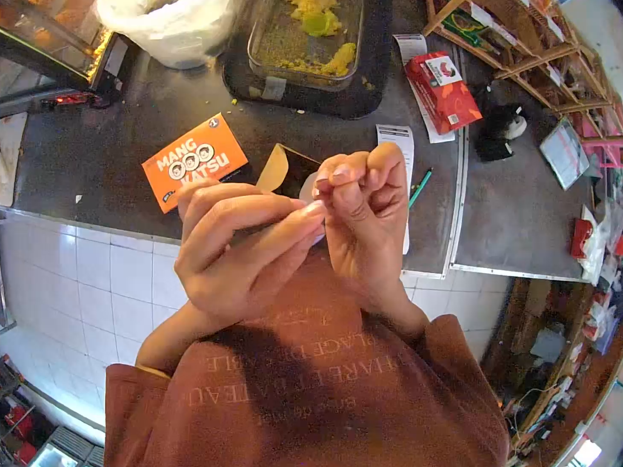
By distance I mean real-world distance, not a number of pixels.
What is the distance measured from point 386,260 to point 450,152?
48.6 cm

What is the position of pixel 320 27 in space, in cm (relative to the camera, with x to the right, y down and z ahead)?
(3.4, -43.3, 42.6)

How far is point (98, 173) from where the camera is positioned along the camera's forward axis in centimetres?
40.3

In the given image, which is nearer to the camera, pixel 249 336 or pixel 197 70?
pixel 249 336

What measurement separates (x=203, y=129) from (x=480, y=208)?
2.056 ft

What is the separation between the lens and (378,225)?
0.161m

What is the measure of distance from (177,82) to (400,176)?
49.9 centimetres

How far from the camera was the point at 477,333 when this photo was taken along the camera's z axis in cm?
146.4

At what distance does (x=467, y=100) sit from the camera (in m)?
0.447

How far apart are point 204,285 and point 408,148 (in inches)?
18.82

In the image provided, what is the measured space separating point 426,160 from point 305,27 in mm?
381

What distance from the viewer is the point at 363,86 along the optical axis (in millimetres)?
474

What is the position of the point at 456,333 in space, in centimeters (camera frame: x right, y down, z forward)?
(18.3, 12.2, 27.2)

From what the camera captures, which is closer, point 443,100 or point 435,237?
point 443,100

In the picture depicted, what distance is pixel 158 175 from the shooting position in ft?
1.281

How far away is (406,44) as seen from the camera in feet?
1.494

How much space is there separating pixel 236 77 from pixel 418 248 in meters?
0.520

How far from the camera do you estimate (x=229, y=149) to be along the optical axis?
40.8 centimetres

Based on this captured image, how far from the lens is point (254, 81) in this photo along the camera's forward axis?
45.0 cm

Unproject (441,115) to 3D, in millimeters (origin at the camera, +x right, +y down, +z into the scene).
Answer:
(276, -240, 458)
